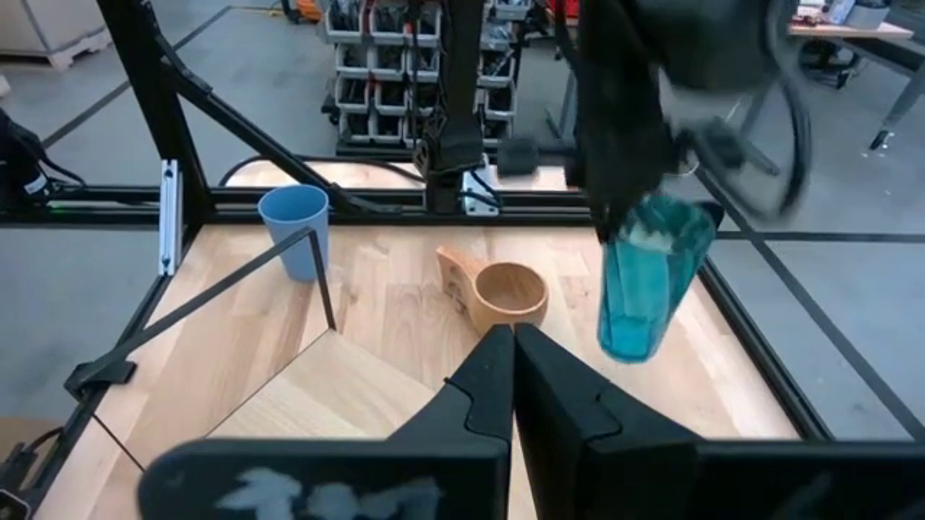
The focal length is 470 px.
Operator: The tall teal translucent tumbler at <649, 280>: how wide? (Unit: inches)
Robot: About 3.3 inches.
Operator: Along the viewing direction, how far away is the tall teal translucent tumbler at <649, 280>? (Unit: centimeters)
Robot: About 42.4 centimeters.
